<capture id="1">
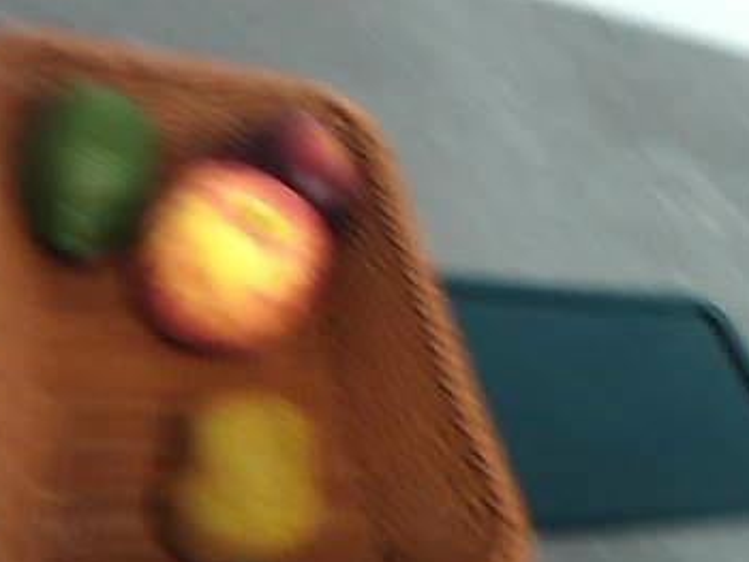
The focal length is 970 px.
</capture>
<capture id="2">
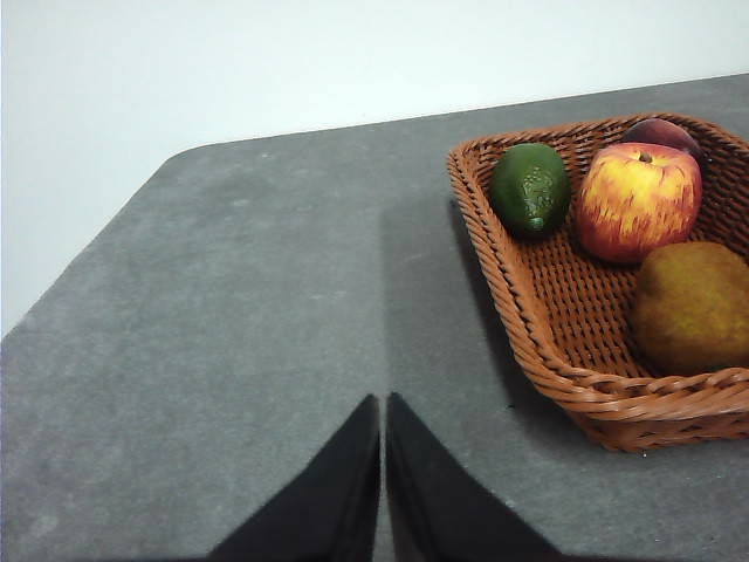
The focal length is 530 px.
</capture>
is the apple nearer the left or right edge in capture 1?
left
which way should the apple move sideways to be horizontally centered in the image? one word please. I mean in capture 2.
left
